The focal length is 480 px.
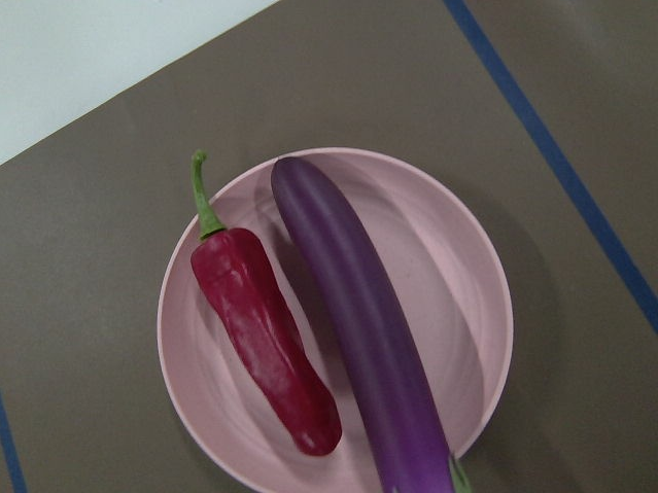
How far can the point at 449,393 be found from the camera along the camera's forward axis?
0.854ft

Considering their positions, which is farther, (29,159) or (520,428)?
(29,159)

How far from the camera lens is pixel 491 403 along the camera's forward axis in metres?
0.241

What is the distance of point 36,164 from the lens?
1.199 feet

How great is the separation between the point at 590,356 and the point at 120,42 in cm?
40.1

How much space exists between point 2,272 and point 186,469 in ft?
0.673

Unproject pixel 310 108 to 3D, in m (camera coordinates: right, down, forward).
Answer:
(-0.012, -0.092, 0.319)

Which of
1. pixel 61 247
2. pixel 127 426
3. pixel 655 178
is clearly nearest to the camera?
pixel 655 178

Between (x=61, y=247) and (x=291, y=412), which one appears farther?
(x=61, y=247)

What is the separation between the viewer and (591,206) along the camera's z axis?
26.8cm

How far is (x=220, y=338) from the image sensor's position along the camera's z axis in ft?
0.981

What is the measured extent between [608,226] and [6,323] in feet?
1.329

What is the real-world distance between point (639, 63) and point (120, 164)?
0.341 metres

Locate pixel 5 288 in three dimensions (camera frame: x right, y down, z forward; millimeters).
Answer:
(-240, 31, 354)

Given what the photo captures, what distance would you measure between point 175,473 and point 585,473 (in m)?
0.238

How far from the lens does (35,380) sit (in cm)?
33.5

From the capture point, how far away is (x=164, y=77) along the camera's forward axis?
0.351 meters

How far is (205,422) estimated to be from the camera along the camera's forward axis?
0.902 feet

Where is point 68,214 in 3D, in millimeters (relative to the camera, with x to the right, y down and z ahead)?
(-192, -23, 351)

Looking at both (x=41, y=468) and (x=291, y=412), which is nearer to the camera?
(x=291, y=412)

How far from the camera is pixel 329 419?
0.244 metres

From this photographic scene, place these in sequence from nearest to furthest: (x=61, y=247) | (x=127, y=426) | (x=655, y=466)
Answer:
(x=655, y=466), (x=127, y=426), (x=61, y=247)
